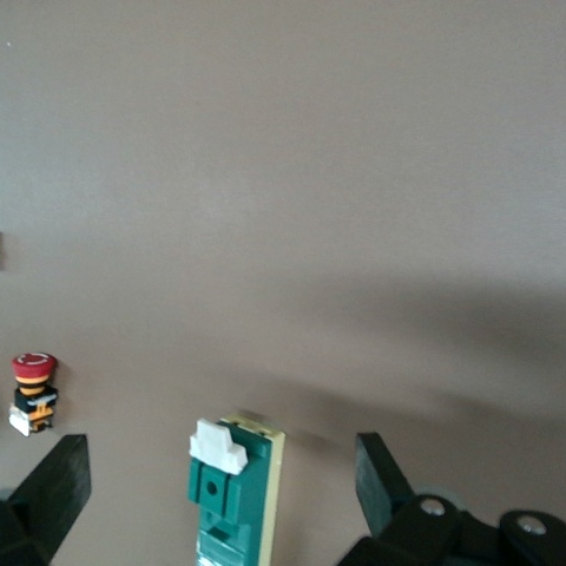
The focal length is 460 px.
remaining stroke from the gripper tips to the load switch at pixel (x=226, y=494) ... 0.11 m
